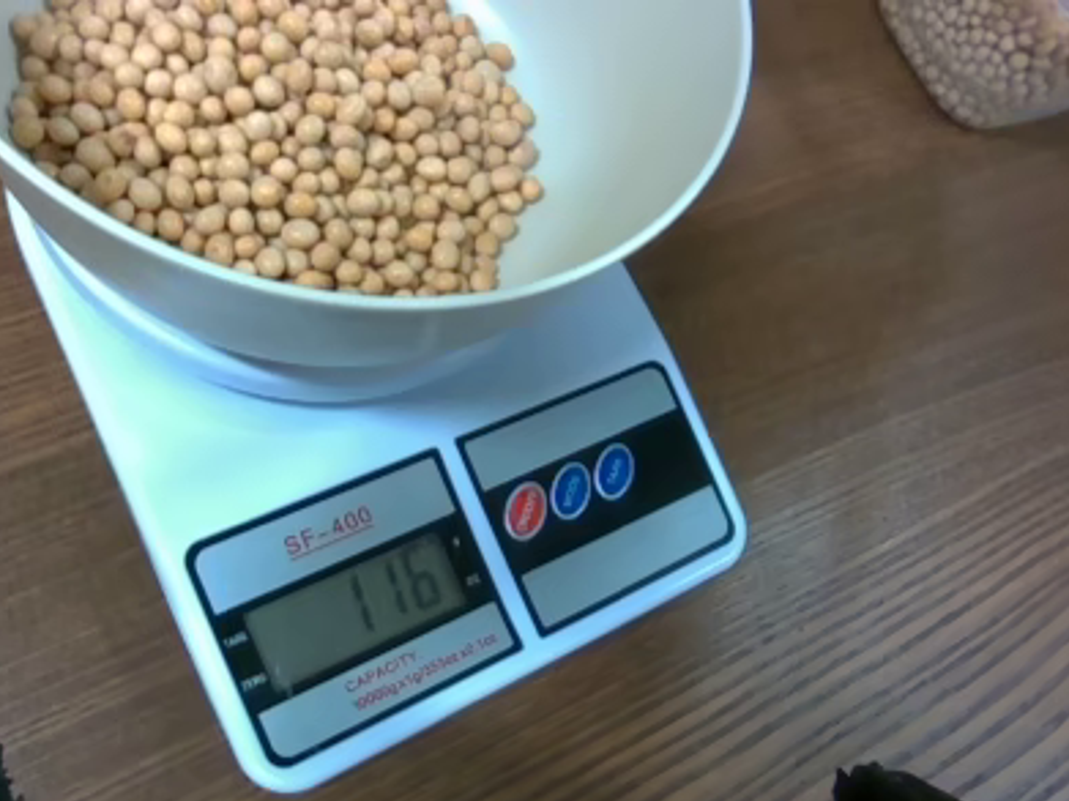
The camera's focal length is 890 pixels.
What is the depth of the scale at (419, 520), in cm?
24.3
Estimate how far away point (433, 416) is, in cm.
22.8
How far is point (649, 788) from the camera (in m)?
0.24
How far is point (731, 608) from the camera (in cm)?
26.0
